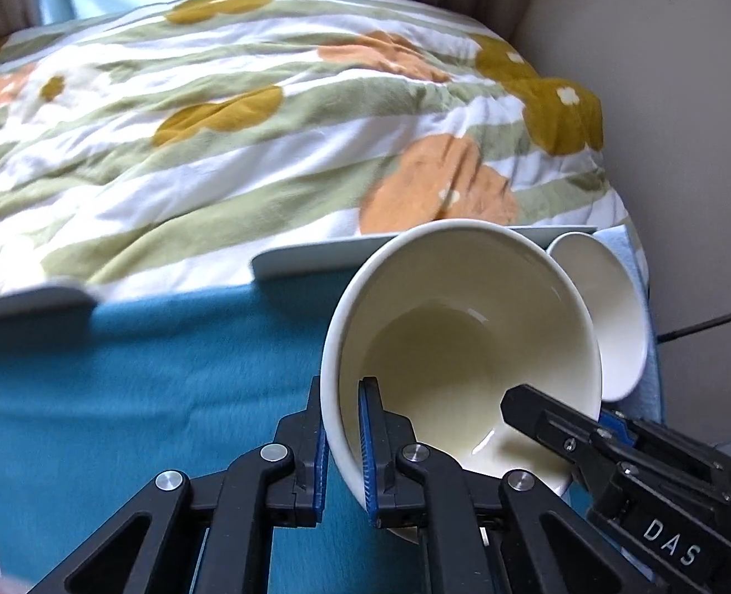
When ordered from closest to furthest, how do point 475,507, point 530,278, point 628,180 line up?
point 475,507 → point 530,278 → point 628,180

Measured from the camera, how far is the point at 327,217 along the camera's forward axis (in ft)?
1.429

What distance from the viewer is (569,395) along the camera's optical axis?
0.122 metres

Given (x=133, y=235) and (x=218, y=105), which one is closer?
(x=133, y=235)

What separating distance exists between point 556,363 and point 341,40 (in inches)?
27.96

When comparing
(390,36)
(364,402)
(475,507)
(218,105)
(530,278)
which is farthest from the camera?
(390,36)

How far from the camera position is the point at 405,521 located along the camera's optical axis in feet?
0.212

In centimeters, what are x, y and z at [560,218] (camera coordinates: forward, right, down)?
(53.5, 35.5, -14.1)

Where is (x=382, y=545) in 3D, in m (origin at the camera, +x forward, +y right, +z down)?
(0.160, 0.012, 0.144)

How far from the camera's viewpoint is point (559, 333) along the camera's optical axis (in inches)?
5.09

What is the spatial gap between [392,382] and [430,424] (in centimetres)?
2.8

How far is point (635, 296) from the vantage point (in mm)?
195

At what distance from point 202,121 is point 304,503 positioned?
478mm

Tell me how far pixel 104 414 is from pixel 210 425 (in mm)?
69

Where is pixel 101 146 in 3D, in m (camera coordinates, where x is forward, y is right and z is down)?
(0.386, -0.419, -0.245)

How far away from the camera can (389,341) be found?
14.6cm

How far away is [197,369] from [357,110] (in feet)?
1.393

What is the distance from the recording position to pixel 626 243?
0.680ft

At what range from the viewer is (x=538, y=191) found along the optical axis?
21.41 inches

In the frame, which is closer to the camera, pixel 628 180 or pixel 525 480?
pixel 525 480

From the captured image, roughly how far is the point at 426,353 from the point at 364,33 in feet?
2.394

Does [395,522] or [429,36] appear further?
[429,36]

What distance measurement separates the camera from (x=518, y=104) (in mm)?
557
